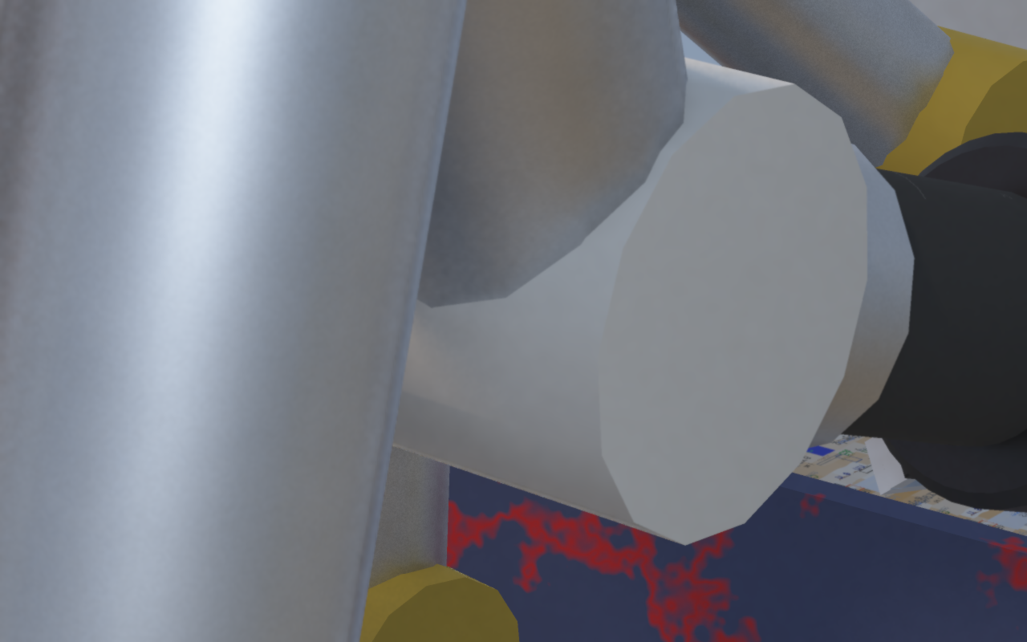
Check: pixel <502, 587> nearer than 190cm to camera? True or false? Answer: true
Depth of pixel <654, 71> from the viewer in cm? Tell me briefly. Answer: The distance between the lens and pixel <654, 71> is 58.5cm.
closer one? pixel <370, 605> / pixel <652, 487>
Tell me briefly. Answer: Between pixel <370, 605> and pixel <652, 487>, the one that comes first in depth is pixel <652, 487>.
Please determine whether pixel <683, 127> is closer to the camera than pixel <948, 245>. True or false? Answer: true
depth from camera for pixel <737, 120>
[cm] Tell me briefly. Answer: Seen from the camera, pixel <737, 120> lies at a depth of 61.3cm.
